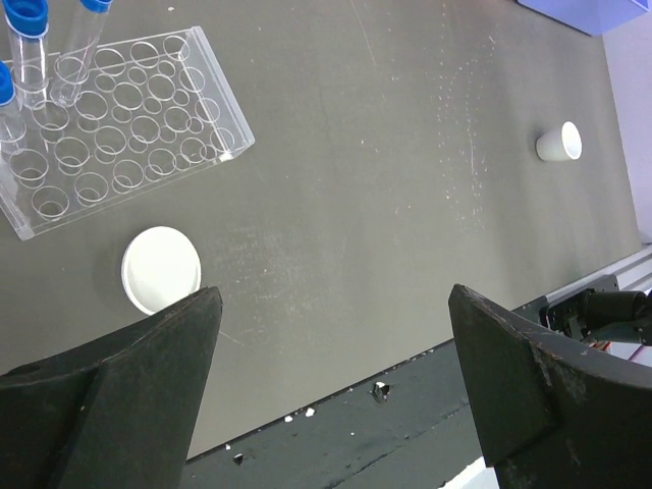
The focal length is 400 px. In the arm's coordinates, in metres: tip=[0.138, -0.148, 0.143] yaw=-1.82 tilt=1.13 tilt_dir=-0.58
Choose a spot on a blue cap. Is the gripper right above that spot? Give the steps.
Blue cap: pixel (23, 20)
Going straight down, the gripper lands at: (220, 300)
Gap right in the image ≈ -0.106 m
Gap up in the image ≈ 0.100 m
Image right, in the arm's axes = (cos(yaw), sin(yaw)) = (cos(-1.82), sin(-1.82)) = (-0.247, -0.969)
Image up, in the arm's axes = (-sin(yaw), cos(yaw)) = (0.969, -0.247)
Move = gap right · image right + gap up · image up = -0.106 · (-0.247, -0.969) + 0.100 · (0.969, -0.247) = (0.123, 0.078) m
Target = tip + move = (0.138, -0.148) + (0.123, 0.078) = (0.261, -0.070) m
Distance to move = √(0.123² + 0.078²) = 0.146 m
Lined up (within 0.02 m)? 0.146 ≥ 0.02, so no
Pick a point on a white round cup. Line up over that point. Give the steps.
White round cup: pixel (161, 267)
Going straight down, the gripper lands at: (220, 300)
Gap right in the image ≈ -0.040 m
Gap up in the image ≈ 0.019 m
Image right, in the arm's axes = (cos(yaw), sin(yaw)) = (cos(-1.82), sin(-1.82)) = (-0.247, -0.969)
Image up, in the arm's axes = (-sin(yaw), cos(yaw)) = (0.969, -0.247)
Move = gap right · image right + gap up · image up = -0.040 · (-0.247, -0.969) + 0.019 · (0.969, -0.247) = (0.028, 0.034) m
Target = tip + move = (0.138, -0.148) + (0.028, 0.034) = (0.166, -0.114) m
Distance to move = √(0.028² + 0.034²) = 0.044 m
Lined up to begin with (within 0.02 m)? 0.044 ≥ 0.02, so no
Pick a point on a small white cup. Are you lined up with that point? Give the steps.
Small white cup: pixel (560, 145)
Going straight down, the gripper lands at: (220, 300)
Gap right in the image ≈ 0.388 m
Gap up in the image ≈ 0.185 m
Image right, in the arm's axes = (cos(yaw), sin(yaw)) = (cos(-1.82), sin(-1.82)) = (-0.247, -0.969)
Image up, in the arm's axes = (-sin(yaw), cos(yaw)) = (0.969, -0.247)
Move = gap right · image right + gap up · image up = 0.388 · (-0.247, -0.969) + 0.185 · (0.969, -0.247) = (0.083, -0.422) m
Target = tip + move = (0.138, -0.148) + (0.083, -0.422) = (0.221, -0.570) m
Distance to move = √(0.083² + (-0.422)²) = 0.430 m
Lined up (within 0.02 m)? 0.430 ≥ 0.02, so no
